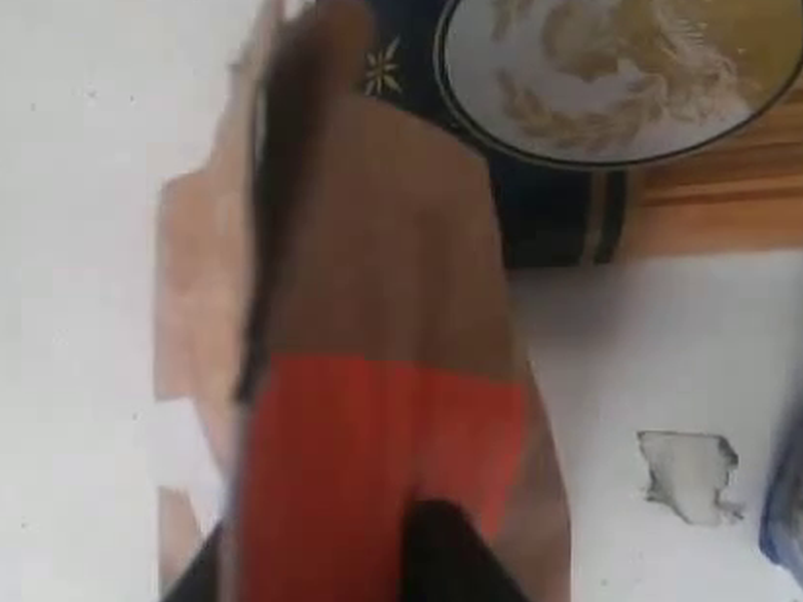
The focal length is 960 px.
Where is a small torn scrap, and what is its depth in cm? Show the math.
Position in the image: (690, 462)
Edge pixels: (687, 434), (693, 523)
Apparent size = √((693 - 687)² + (523 - 434)²) = 89 px
Actual size ≈ 2.0 cm
Depth = focal length × actual size / apparent size = 960 × 2.0 / 89 = 21.6 cm
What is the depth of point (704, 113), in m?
0.20
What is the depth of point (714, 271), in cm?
21.6
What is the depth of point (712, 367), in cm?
21.5
